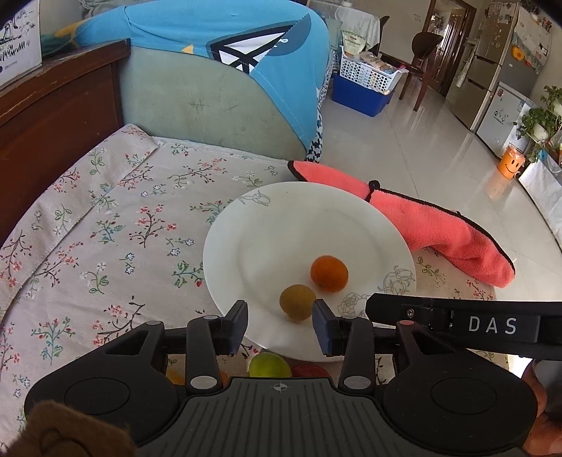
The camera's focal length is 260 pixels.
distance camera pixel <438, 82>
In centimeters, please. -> 342.8 cm.
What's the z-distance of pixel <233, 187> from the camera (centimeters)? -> 32.4 cm.
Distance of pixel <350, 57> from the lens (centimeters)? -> 130.7 cm.
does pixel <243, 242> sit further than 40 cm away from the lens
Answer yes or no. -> No.
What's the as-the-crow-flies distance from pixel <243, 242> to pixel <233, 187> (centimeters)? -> 10.3 cm.
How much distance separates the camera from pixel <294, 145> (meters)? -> 0.371 m.
